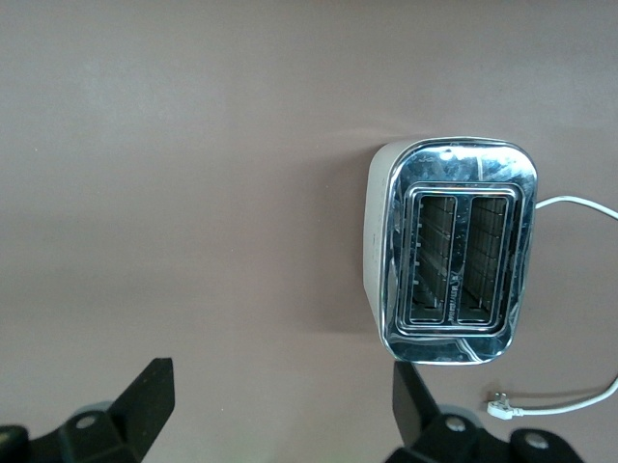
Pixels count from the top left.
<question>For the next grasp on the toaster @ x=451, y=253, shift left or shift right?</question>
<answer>Right, I think.</answer>
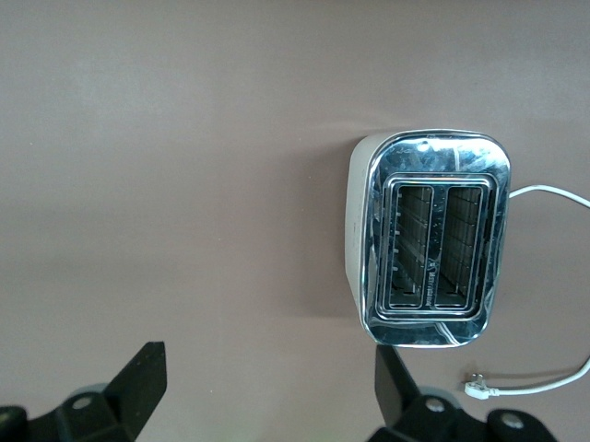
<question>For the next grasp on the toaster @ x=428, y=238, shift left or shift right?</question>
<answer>Right, I think.</answer>
